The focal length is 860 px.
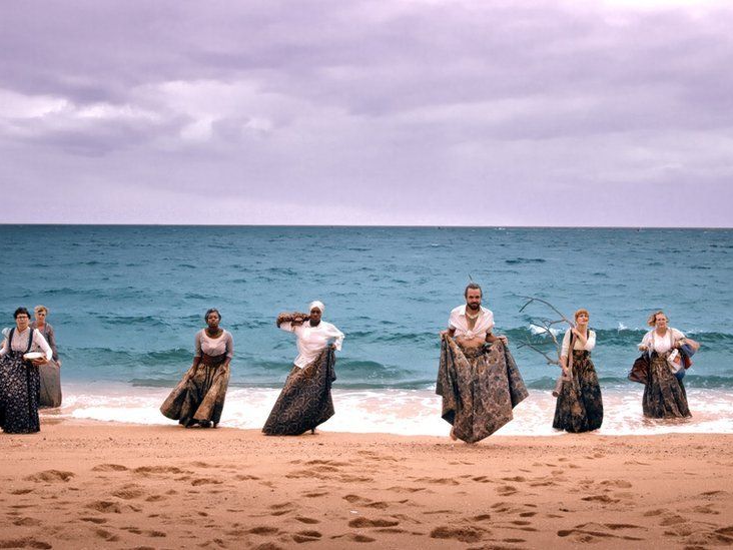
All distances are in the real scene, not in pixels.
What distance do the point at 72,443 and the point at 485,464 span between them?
424 centimetres

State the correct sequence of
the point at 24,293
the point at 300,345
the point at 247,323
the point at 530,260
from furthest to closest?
the point at 530,260, the point at 24,293, the point at 247,323, the point at 300,345

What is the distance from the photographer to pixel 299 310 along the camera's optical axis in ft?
102

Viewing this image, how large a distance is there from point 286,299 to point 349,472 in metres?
26.9

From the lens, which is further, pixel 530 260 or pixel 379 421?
pixel 530 260

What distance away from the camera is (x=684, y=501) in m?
5.77

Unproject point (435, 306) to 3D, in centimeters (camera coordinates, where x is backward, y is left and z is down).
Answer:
(-3170, -253, 115)

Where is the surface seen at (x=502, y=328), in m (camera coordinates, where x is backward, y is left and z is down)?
(-25.59, -4.03, 1.58)

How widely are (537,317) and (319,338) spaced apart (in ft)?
65.2

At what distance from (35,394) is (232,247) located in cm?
5933

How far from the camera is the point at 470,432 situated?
8.59 meters

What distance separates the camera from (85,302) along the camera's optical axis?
31.0 metres

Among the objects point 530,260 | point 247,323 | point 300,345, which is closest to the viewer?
point 300,345

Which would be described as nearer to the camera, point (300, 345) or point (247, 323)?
point (300, 345)

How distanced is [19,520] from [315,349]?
4711mm

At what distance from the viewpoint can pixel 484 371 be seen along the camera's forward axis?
845cm

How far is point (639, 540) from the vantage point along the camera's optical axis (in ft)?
16.0

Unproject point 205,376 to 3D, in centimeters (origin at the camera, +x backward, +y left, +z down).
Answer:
(-1046, 196, 123)

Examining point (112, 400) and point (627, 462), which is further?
point (112, 400)

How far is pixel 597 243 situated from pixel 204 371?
71.8 metres

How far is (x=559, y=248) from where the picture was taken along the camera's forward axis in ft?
225

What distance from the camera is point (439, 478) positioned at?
262 inches

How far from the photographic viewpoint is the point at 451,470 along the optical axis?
712 cm
